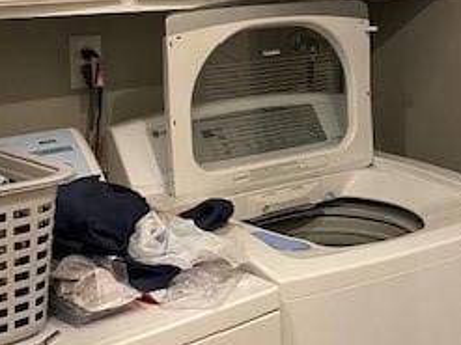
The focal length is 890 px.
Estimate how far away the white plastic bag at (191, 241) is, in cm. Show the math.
Edge pixels: (131, 234), (240, 253)
Physical span ~ 19.5 cm
Span in pixels = sqrt((240 - 131)**2 + (253 - 234)**2) = 111 px
Depth = focal length * physical span / span in pixels = 890 * 19.5 / 111 = 156.4 cm
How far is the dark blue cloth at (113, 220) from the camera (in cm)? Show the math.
Edge pixels: (58, 187), (231, 218)
Physical span ~ 29.8 cm
Span in pixels = sqrt((231 - 58)**2 + (218 - 187)**2) = 176 px
Depth = focal length * physical span / span in pixels = 890 * 29.8 / 176 = 150.7 cm
